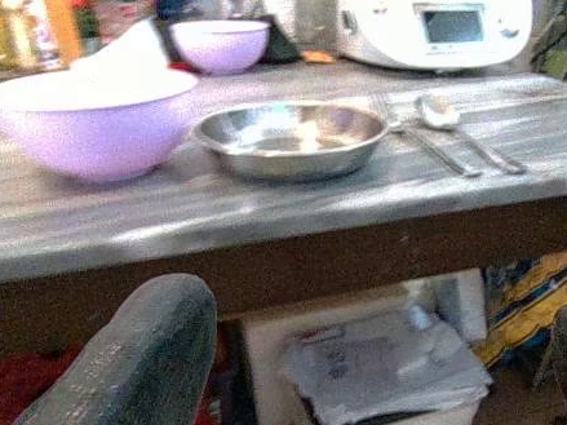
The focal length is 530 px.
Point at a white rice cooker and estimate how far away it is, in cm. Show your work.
Location: (421, 20)
Edges: (337, 19), (531, 19)
Apparent size = 531 - 337 = 194 px
Real size ≈ 29.6 cm
Depth = focal length · real size / apparent size = 530 · 29.6 / 194 = 80.9 cm
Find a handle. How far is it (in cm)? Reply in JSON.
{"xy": [456, 165], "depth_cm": 43.3}
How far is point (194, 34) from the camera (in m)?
0.721
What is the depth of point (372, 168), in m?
0.428
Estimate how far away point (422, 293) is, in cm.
105.6
